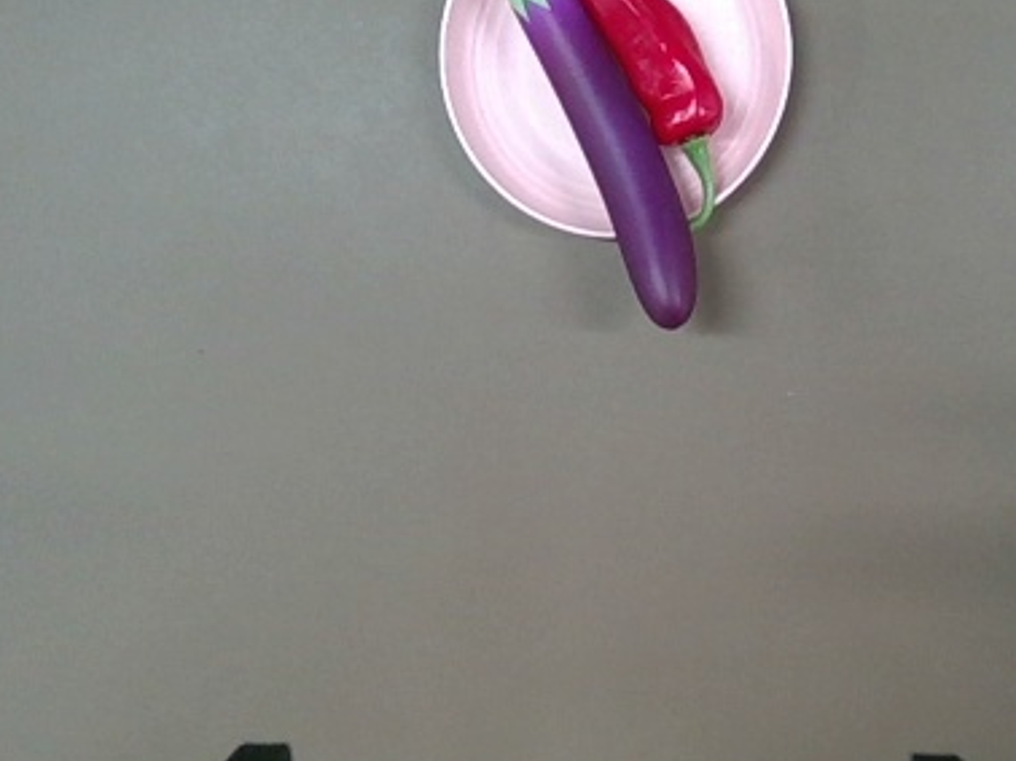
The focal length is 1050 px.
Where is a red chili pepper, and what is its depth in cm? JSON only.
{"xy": [649, 33], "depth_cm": 55.8}
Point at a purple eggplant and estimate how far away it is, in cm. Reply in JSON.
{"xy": [614, 133], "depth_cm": 55.3}
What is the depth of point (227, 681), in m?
0.695
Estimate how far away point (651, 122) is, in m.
0.574
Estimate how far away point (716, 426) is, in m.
0.643
